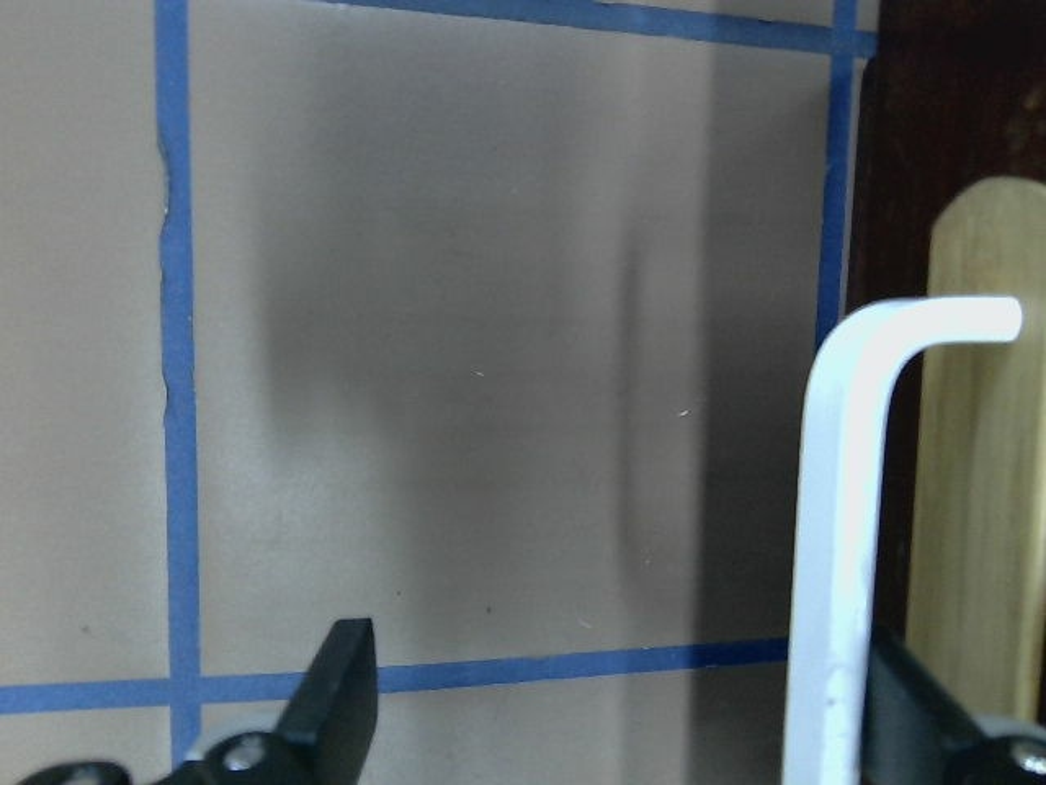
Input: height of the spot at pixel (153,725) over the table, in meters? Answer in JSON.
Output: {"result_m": 0.000}
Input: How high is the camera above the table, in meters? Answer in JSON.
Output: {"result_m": 0.277}
